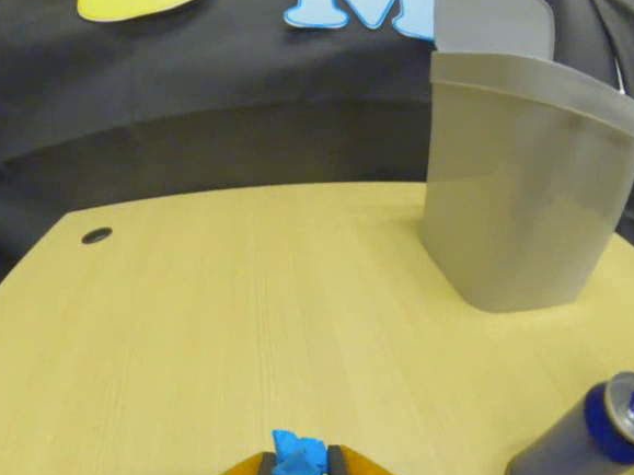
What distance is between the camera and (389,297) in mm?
346

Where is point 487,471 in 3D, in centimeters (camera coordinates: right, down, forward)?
(12.3, 16.8, 16.6)

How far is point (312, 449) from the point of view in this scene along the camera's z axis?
116mm

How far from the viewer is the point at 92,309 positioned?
1.032 feet

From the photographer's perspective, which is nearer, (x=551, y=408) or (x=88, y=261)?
(x=551, y=408)

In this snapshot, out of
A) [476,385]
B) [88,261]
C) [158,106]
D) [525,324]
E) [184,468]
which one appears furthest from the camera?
[158,106]

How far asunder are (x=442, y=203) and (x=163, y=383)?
0.34 m

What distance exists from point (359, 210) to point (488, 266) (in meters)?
0.27

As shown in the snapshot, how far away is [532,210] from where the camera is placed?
0.27 meters

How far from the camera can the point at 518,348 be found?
0.28 metres

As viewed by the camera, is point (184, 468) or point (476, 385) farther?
point (476, 385)

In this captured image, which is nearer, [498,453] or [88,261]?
[498,453]

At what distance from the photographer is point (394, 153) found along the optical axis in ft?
2.31

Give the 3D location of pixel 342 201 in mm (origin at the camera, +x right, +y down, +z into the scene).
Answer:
(42, -68, 585)

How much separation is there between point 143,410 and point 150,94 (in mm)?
593

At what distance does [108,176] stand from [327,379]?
616mm

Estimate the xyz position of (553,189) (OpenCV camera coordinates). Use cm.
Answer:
(20.3, -5.8, 25.4)

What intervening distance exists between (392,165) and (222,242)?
16.90 inches

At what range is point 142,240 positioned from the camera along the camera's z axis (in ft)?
1.51

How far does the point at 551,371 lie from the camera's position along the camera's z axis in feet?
0.82

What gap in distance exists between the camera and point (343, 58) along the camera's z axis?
0.59 meters

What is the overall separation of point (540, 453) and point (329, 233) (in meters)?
0.38

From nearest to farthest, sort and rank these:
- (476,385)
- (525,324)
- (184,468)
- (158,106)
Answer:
(184,468)
(476,385)
(525,324)
(158,106)
